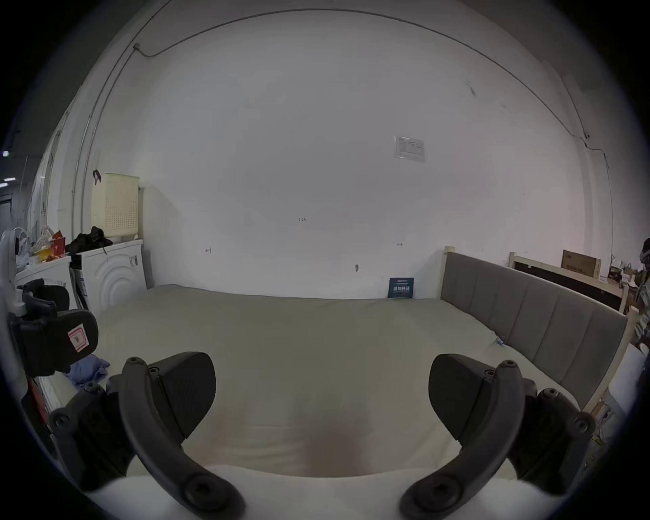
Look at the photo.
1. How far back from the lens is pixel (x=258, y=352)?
58.2 cm
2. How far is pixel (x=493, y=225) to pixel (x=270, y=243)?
165.8 cm
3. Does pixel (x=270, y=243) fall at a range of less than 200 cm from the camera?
yes
